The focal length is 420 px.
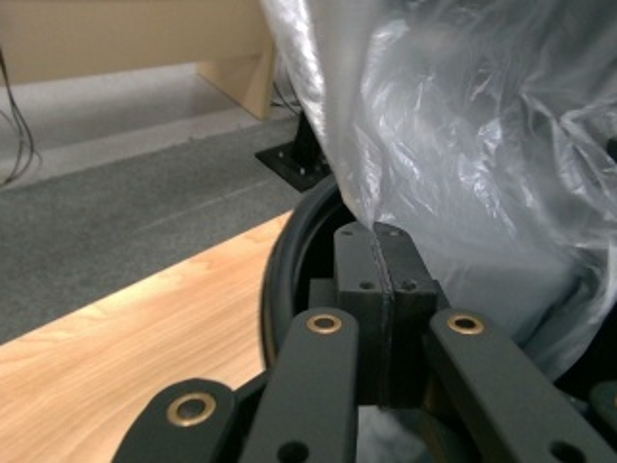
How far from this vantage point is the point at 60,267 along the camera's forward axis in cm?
124.8

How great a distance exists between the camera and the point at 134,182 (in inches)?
61.92

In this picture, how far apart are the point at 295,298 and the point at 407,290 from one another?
9.0 cm

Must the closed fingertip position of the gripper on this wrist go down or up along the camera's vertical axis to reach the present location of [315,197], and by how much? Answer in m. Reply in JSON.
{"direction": "up", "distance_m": 0.023}

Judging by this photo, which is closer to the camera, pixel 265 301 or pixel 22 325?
pixel 265 301

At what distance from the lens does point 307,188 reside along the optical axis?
1.684 metres

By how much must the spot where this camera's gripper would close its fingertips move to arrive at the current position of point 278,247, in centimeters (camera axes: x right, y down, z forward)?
(-2.9, 0.1, 6.8)

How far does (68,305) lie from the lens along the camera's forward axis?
1.163 metres

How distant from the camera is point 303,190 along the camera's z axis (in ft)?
5.546

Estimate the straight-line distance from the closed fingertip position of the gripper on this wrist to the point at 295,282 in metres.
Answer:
0.066

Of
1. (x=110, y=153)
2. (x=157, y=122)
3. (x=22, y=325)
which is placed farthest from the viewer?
(x=157, y=122)

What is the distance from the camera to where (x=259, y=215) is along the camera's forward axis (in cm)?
155.9

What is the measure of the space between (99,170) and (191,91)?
0.759m

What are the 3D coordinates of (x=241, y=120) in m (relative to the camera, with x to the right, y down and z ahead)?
(-0.318, -0.534, 2.028)

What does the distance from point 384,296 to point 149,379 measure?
0.376 meters

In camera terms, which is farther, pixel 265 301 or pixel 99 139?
pixel 99 139

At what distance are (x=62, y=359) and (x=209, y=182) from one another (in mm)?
1299

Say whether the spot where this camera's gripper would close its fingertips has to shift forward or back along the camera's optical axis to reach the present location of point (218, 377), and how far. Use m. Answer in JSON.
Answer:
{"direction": "forward", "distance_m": 0.297}

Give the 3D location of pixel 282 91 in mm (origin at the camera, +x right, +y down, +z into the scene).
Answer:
(-137, -751, 2251)

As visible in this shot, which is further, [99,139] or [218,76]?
[218,76]

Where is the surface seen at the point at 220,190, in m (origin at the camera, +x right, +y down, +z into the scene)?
(-0.335, -0.160, 1.626)

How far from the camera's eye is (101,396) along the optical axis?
377mm

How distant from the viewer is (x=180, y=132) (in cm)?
186.1

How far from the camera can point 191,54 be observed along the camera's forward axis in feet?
5.358

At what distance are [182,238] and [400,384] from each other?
139.8 centimetres

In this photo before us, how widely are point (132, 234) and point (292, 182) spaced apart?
2.113ft

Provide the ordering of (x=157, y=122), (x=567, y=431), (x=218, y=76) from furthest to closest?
(x=218, y=76), (x=157, y=122), (x=567, y=431)
